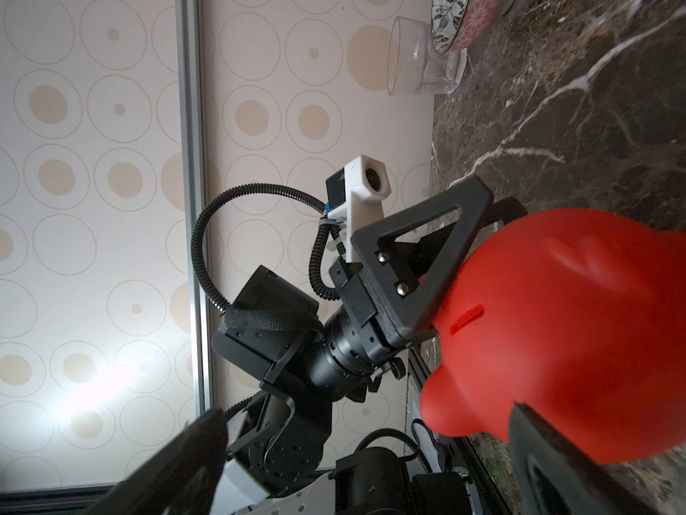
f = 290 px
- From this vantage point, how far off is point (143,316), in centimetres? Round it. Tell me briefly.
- About 60 centimetres.
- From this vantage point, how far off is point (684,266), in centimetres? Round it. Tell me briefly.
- About 9 centimetres.
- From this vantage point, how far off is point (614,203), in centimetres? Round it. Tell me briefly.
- About 15 centimetres.
